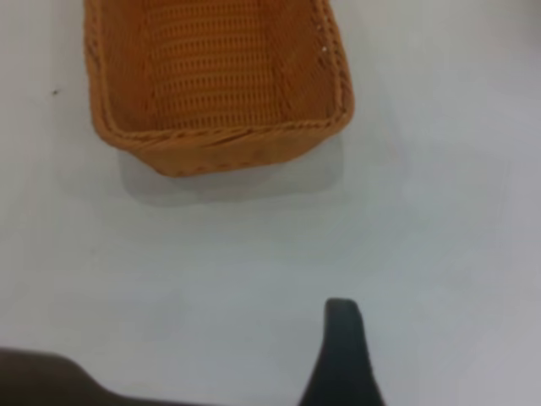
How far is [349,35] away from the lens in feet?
1.828

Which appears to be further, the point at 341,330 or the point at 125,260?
the point at 125,260

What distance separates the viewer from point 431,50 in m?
0.553

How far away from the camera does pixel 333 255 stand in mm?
445

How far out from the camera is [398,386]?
400 millimetres

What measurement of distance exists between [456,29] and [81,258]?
45.4 centimetres

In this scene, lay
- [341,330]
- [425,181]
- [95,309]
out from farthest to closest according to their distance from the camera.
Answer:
[425,181], [95,309], [341,330]

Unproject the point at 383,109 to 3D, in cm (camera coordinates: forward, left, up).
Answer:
(51.6, -11.7, 9.8)

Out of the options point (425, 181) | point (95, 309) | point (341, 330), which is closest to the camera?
point (341, 330)

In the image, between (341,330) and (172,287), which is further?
(172,287)

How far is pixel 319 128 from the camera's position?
385mm

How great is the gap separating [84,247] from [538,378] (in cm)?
38.3

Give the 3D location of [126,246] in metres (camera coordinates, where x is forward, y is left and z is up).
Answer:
(0.438, 0.119, -0.034)

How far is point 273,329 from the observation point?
41.3 centimetres

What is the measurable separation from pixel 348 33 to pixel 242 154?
0.235 m

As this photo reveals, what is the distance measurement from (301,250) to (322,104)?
0.411ft

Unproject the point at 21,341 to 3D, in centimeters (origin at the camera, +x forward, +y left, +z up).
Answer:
(40.0, 18.8, -10.4)

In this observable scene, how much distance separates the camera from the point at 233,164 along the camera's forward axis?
0.444 metres

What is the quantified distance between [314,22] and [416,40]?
17.7 cm

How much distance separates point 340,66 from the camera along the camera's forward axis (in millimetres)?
408

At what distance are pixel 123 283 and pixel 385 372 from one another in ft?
0.726

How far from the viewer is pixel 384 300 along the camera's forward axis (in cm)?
42.9
